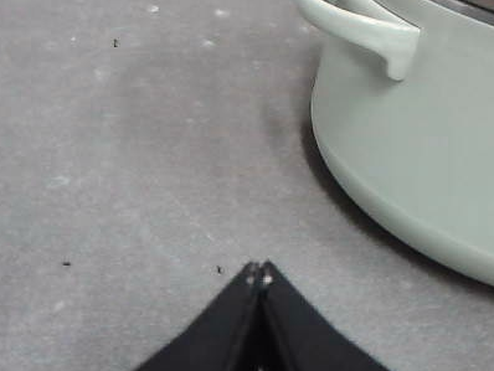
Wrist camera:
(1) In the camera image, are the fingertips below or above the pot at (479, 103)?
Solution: below
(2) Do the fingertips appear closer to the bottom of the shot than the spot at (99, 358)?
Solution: no
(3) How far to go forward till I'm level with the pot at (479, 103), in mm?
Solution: about 108 millimeters
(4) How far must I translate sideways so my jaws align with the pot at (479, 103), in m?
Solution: 0.089 meters to the right
